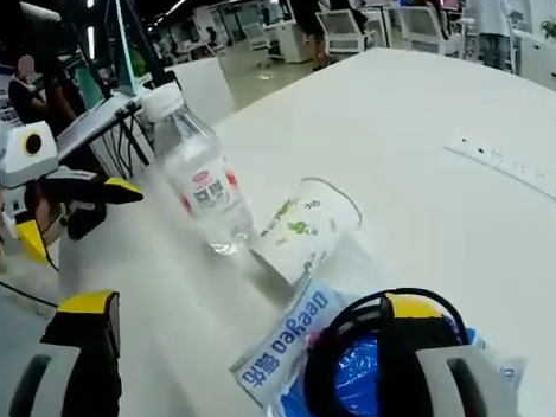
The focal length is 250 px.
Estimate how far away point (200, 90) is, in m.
1.839
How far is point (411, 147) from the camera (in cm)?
29.6
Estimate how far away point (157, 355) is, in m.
0.185
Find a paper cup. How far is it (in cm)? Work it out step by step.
Pixel: (310, 224)
Edge pixels: (279, 209), (332, 252)
Size in pixels = sqrt((332 - 279)^2 + (252 - 209)^2) = 68 px
Actual size ≈ 5.5 cm
Distance = focal length * actual size / size in pixels = 250 * 5.5 / 68 = 20.2 cm
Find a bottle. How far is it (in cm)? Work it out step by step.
Pixel: (189, 148)
Edge pixels: (169, 181), (223, 156)
Size in pixels = sqrt((223 - 169)^2 + (181 - 156)^2) = 60 px
Actual size ≈ 4.9 cm
Distance = focal length * actual size / size in pixels = 250 * 4.9 / 60 = 20.4 cm
